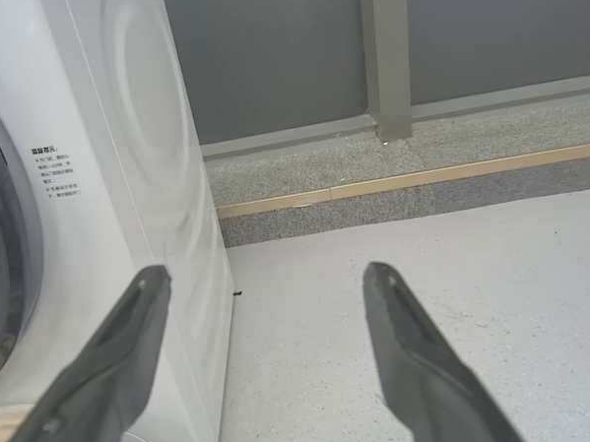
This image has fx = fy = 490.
[INFO] deeper of the surface at (335, 304) and the surface at (584, 363): surface at (335, 304)
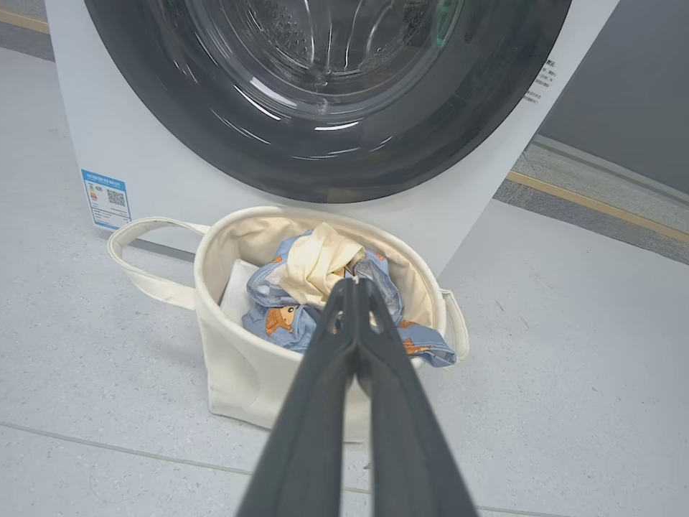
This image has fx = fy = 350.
[INFO] deeper of the surface at (441, 110) and the surface at (102, 417): surface at (102, 417)
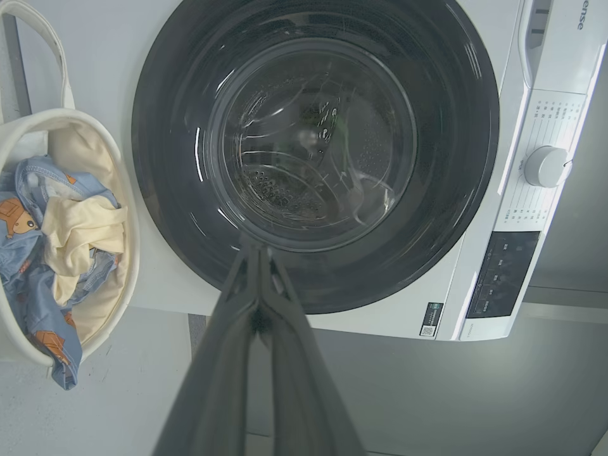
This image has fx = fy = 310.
[INFO] deeper of the surface at (148, 386) and the surface at (128, 90): surface at (148, 386)
